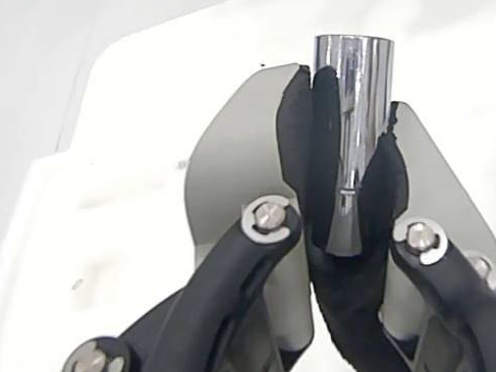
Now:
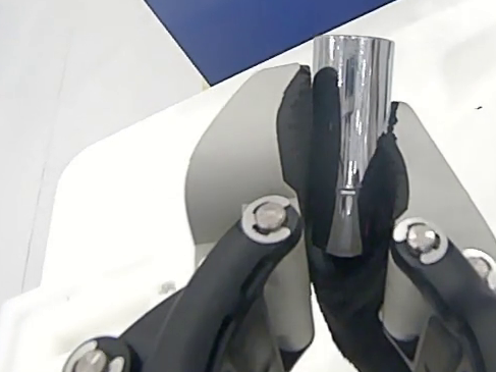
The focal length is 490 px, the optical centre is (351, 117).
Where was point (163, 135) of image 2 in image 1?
[195, 35]
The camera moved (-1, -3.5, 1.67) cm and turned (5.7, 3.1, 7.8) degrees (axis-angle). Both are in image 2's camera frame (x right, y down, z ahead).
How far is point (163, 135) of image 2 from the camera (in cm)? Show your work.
Match in image 1: (195, 35)
Lens distortion: small
With the camera's turn undone = (195, 35) rotated by (-5.7, -3.1, -7.8) degrees = (160, 107)
Shift in y = 107 - 135 = -28 px
Pixels from centre = 107 - 117 = -10 px
Depth = (focal length · move down - pixels from centre · move ahead) / shift = (490 · (-3.5) - (-10) · 1.67) / (-28) = (-1715 - (-16.7)) / (-28) = -1698.3 / (-28) = 60.7 cm
